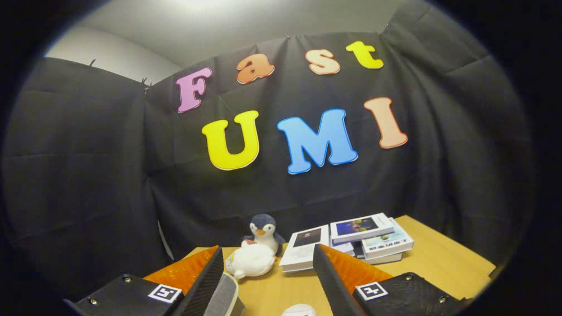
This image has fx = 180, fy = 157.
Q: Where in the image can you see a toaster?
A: Not in the image.
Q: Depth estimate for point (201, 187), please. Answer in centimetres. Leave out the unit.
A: 98.5
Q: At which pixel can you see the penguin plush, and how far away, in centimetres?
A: (263, 229), 65.3 centimeters
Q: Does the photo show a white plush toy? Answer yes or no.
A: Yes.
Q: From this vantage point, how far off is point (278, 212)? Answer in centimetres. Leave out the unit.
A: 90.5
